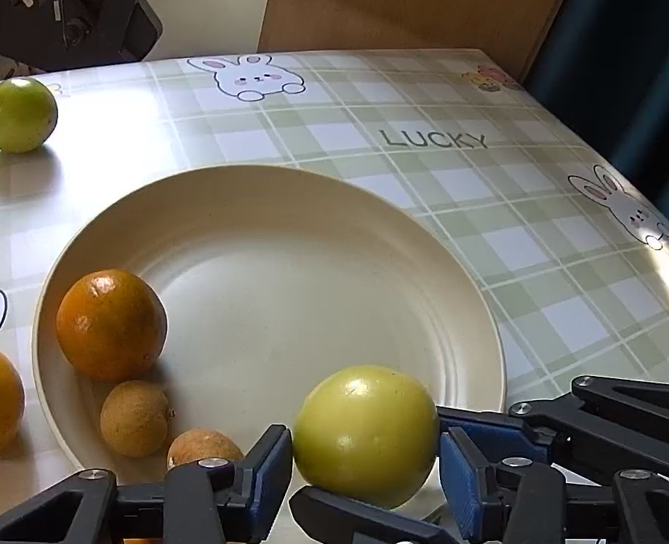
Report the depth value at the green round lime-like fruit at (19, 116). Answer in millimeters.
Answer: roughly 260 mm
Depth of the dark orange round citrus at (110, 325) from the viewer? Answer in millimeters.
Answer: roughly 177 mm
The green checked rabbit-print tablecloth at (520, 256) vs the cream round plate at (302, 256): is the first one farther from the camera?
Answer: yes
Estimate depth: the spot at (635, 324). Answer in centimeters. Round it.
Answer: roughly 30 cm
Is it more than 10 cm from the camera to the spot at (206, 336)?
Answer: yes
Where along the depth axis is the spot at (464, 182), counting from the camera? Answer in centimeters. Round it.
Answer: roughly 35 cm
